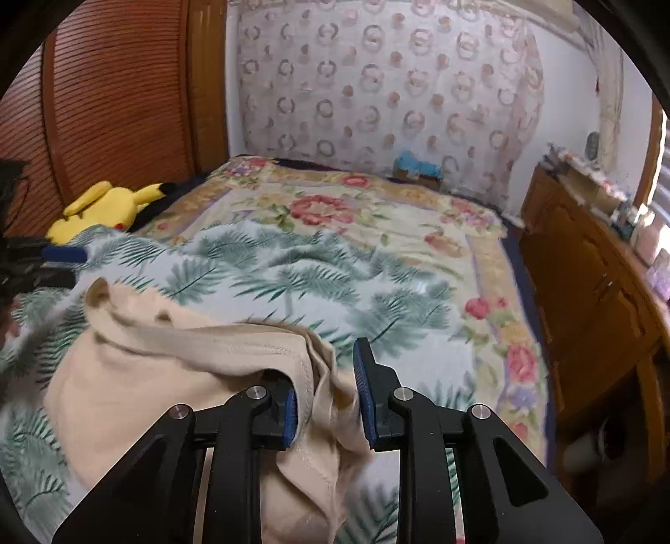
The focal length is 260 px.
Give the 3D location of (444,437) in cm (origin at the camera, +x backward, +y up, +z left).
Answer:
(-6.0, -4.7, -3.5)

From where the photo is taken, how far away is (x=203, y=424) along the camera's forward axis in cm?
6.2

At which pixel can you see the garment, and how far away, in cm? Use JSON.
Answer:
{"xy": [167, 368], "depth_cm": 12.2}

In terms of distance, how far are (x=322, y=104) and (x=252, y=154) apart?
30.72 inches

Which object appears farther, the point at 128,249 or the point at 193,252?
the point at 193,252

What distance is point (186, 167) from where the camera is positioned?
3.611ft

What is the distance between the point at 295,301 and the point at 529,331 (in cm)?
67.7

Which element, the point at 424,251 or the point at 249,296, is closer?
the point at 249,296

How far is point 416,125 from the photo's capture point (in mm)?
1487

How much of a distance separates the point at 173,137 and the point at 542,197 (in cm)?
219.8

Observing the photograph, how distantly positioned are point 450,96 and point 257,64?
146.2 cm

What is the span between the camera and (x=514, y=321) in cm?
57.1

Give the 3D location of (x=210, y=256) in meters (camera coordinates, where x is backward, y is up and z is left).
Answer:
(-0.620, 0.056, 0.305)

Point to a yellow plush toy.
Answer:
(100, 209)

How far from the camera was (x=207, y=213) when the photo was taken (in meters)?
0.893

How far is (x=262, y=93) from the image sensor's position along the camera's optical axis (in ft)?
5.330

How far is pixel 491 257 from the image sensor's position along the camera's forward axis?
790 mm

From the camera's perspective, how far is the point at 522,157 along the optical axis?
1297mm

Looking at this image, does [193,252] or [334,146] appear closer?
[193,252]
